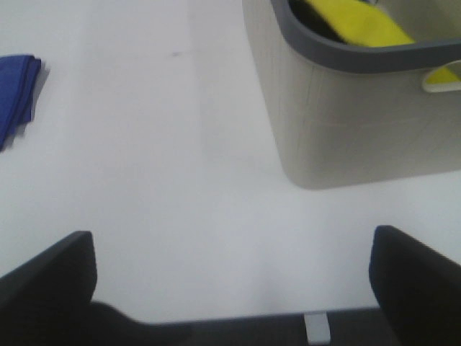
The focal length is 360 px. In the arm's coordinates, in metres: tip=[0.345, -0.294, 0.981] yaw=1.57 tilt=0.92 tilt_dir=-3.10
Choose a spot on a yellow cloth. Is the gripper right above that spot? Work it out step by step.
Yellow cloth: at (352, 21)
Going straight down, the gripper lands at: (238, 336)
Gap right in the picture: about 0.111 m
Gap up in the picture: about 0.242 m
Picture right, in the arm's axes = (cos(yaw), sin(yaw)) = (cos(1.57), sin(1.57)) = (0.001, 1.000)
Picture up, in the arm's axes = (-sin(yaw), cos(yaw)) = (-1.000, 0.001)
Move = gap right * picture right + gap up * picture up = 0.111 * (0.001, 1.000) + 0.242 * (-1.000, 0.001) = (-0.242, 0.111) m
New position = tip + move = (0.345, -0.294) + (-0.242, 0.111) = (0.103, -0.183) m
Length of the move = sqrt((-0.242)^2 + 0.111^2) = 0.266 m
Lined up (within 0.02 m)? 0.266 >= 0.02, so no
